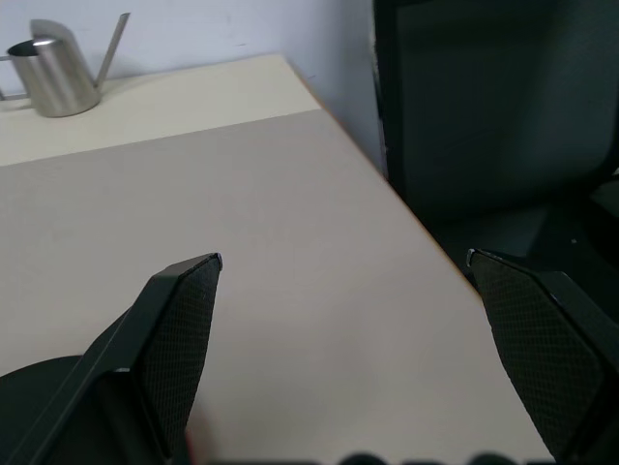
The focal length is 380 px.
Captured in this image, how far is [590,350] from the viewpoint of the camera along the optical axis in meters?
0.062

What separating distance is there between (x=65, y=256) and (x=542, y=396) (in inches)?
12.69

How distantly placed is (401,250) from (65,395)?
254 millimetres

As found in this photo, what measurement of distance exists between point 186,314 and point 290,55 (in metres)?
0.644

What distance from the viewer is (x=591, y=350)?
0.203 ft

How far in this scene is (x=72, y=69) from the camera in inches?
18.79

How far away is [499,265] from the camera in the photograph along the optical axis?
0.296 ft

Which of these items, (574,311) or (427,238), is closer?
(574,311)

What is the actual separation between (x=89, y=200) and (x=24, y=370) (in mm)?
181

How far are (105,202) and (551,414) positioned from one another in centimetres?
36.4

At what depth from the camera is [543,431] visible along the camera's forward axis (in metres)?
0.074

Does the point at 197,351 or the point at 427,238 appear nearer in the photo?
the point at 197,351

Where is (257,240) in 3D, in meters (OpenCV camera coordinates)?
(-0.037, 0.006, 0.298)

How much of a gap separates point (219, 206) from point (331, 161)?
125mm

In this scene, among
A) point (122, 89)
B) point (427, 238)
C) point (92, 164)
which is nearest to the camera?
point (427, 238)

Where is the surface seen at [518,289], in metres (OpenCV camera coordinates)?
(0.046, 0.012, 0.081)

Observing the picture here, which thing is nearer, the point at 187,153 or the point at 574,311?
the point at 574,311

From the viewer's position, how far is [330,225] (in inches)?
12.21

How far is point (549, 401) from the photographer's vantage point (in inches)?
2.82

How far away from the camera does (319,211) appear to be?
0.324 metres

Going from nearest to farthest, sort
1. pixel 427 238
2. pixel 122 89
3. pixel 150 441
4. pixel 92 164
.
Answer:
pixel 150 441, pixel 427 238, pixel 92 164, pixel 122 89

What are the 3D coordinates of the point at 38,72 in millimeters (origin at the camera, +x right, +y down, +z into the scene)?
(-331, -200, 464)

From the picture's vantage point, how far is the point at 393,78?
518 millimetres
